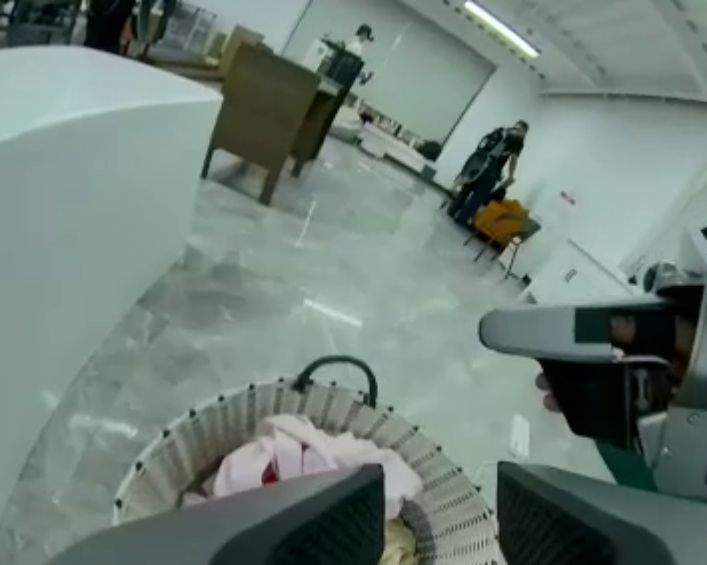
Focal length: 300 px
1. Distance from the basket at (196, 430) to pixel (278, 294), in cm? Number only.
88
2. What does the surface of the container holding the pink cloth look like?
It has a pale woven texture with small dark marks around the rim.
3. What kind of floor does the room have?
The floor is shiny and grey, with a marbled, stone-like look.
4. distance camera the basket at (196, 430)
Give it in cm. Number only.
35
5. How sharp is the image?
Rather soft and slightly blurry.
